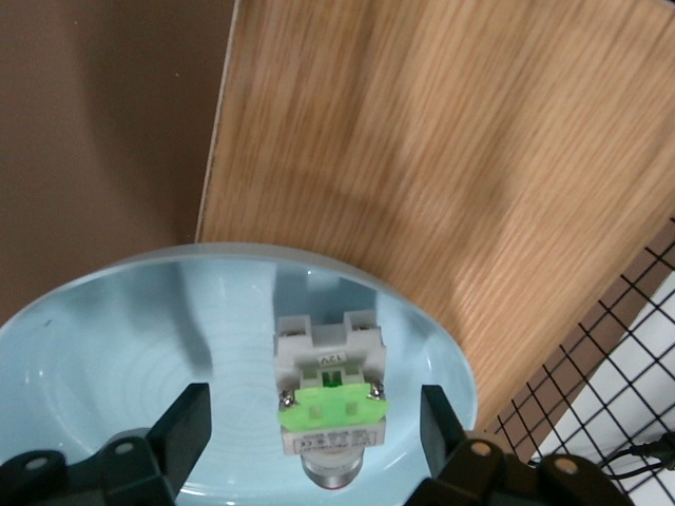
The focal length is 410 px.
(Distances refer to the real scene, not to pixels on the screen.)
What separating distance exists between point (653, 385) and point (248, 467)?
50.3 cm

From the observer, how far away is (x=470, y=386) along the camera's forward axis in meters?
0.148

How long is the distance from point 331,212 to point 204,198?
3.9 centimetres

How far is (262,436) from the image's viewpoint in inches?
7.50

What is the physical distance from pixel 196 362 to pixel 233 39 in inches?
4.53

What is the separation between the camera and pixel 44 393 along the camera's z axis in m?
0.156

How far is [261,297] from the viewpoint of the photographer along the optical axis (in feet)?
0.452

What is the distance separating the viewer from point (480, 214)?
5.21 inches

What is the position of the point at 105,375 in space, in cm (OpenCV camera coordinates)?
(-9.2, 4.7, 16.0)

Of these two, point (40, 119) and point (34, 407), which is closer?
point (34, 407)

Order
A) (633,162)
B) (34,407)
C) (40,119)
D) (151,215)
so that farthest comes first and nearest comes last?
(151,215)
(40,119)
(34,407)
(633,162)

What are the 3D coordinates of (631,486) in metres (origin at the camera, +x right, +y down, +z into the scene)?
(0.440, 0.347, 0.616)

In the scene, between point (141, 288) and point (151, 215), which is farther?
point (151, 215)

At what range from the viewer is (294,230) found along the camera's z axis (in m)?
0.130

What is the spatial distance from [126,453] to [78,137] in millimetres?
231

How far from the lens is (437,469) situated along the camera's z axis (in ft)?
0.401

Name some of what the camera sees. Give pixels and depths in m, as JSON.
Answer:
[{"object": "button", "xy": [329, 395], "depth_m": 0.131}]

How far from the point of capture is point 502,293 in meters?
0.154
